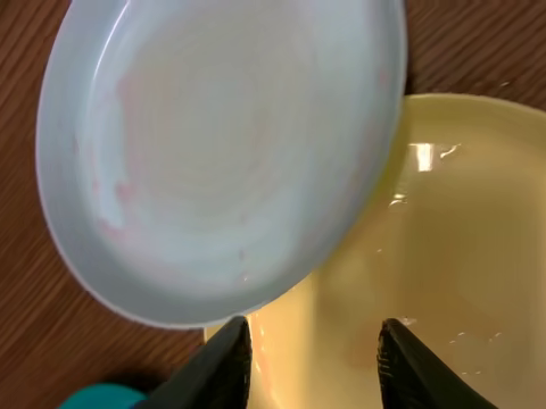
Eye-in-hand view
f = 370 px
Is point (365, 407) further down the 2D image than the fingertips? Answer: Yep.
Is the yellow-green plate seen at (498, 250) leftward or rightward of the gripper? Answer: Right.
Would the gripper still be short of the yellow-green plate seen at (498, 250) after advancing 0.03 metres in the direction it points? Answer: Yep.
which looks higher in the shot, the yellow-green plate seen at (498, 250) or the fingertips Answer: The yellow-green plate seen at (498, 250).
